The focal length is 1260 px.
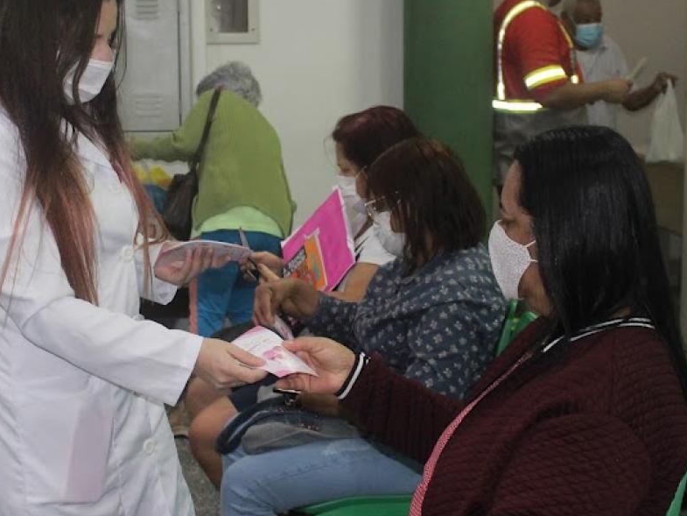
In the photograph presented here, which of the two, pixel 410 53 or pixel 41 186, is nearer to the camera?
pixel 41 186

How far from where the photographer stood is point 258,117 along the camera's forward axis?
480 cm

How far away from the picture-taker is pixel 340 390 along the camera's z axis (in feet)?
6.97

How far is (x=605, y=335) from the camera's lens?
5.56 feet

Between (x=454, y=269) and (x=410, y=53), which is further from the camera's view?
(x=410, y=53)

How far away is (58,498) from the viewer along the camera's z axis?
1.91 meters

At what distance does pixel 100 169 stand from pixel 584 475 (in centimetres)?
90

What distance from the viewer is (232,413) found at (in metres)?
3.40

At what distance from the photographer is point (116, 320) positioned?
72.5 inches

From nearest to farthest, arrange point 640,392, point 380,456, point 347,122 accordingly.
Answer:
point 640,392, point 380,456, point 347,122

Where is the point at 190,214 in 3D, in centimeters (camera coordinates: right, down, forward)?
(-61, -17, 495)

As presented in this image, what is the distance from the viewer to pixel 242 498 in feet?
8.84

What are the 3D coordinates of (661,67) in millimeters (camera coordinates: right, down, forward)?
(1934, -1157, 7708)

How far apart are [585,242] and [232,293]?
310 centimetres

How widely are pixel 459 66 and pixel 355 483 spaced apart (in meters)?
3.16

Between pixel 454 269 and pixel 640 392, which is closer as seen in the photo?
pixel 640 392

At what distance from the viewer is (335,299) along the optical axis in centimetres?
325

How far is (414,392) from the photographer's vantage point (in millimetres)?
2160

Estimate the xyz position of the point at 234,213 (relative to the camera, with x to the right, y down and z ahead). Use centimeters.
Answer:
(-40, -16, 463)

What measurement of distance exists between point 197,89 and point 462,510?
3.94 meters

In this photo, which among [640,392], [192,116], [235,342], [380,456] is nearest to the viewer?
[640,392]

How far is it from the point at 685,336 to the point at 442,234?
3777 mm

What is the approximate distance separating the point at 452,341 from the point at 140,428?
86 cm
